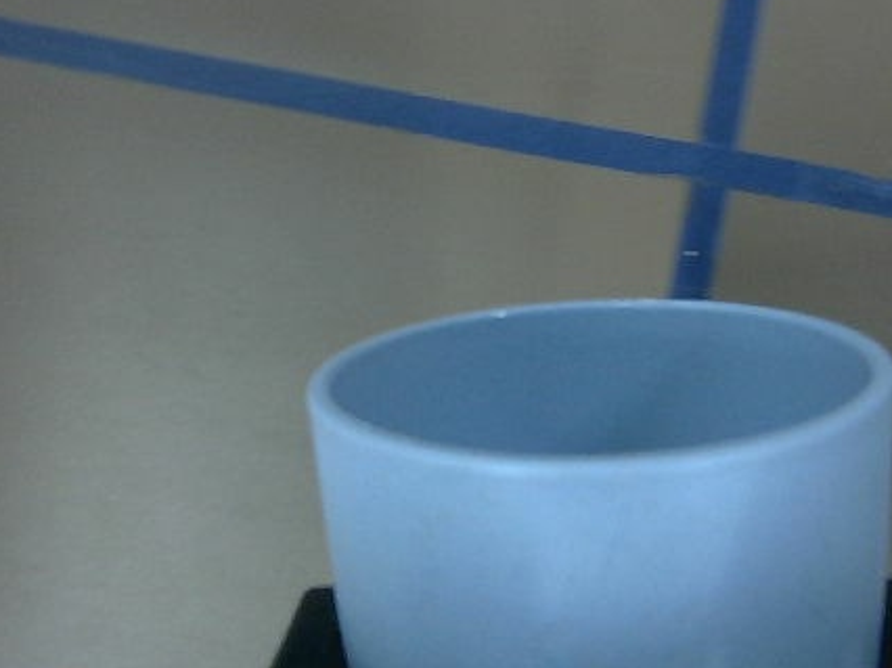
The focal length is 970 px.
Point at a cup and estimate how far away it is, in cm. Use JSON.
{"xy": [610, 509], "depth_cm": 10.9}
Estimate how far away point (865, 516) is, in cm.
13.7
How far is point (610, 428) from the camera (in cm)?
18.0
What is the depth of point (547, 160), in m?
0.25
